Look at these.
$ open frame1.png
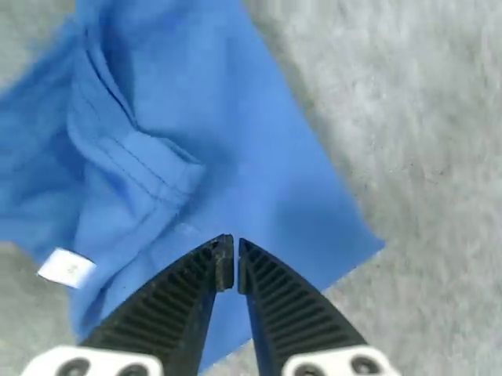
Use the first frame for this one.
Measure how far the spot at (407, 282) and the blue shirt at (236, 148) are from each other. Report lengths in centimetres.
around 12.6 centimetres
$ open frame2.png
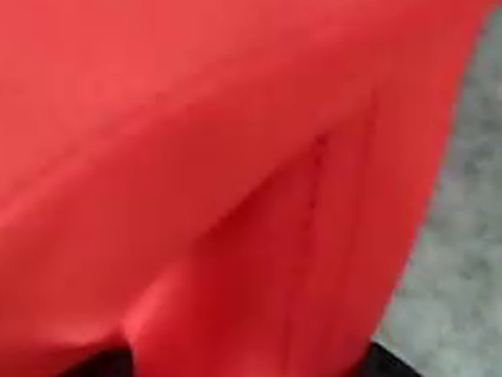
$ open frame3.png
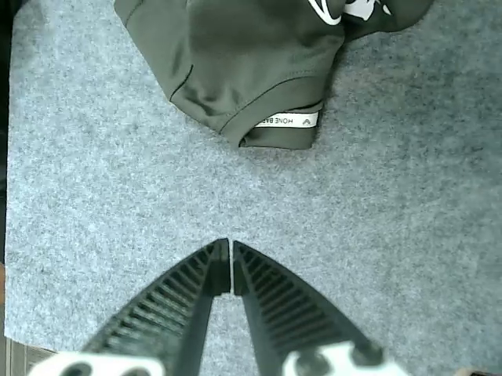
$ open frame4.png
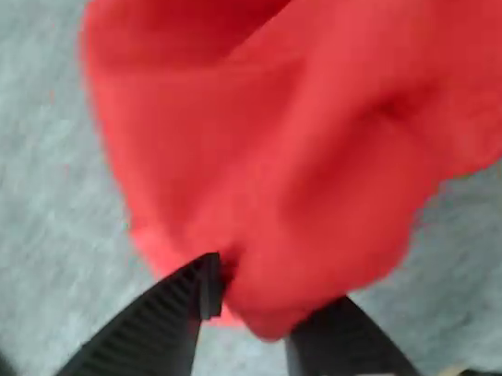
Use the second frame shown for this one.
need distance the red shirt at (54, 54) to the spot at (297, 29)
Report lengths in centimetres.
around 2.7 centimetres
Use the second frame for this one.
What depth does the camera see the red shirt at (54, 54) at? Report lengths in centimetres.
around 9.5 centimetres
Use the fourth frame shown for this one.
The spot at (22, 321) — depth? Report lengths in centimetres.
around 22.6 centimetres
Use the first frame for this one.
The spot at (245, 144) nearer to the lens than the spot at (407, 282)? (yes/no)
yes
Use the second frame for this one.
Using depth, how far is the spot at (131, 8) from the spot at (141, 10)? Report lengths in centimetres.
around 0.1 centimetres
